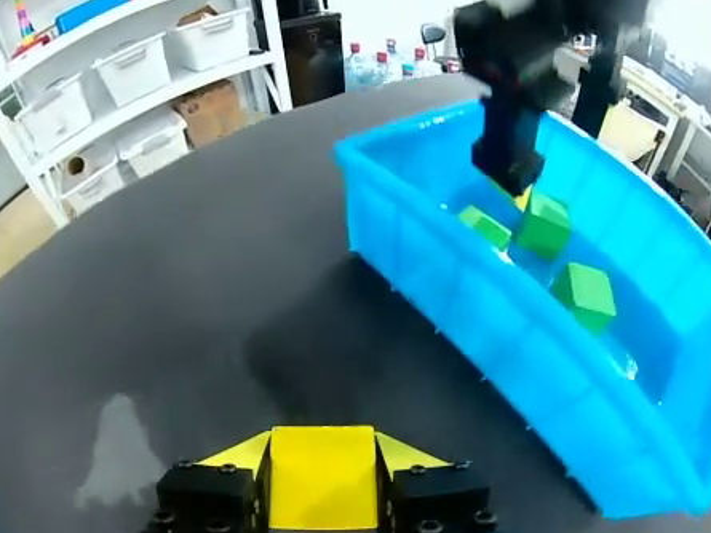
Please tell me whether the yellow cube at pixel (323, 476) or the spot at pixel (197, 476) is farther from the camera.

The more distant is the yellow cube at pixel (323, 476).

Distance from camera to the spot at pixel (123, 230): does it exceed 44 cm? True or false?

false

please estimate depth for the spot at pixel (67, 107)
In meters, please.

About 0.782 m from the camera.

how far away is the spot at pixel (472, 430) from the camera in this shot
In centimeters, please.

The camera is 14.0 cm from the spot at pixel (472, 430).

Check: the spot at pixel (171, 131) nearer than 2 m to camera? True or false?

true

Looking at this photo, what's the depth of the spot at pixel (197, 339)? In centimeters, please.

Estimated at 17.0 cm.

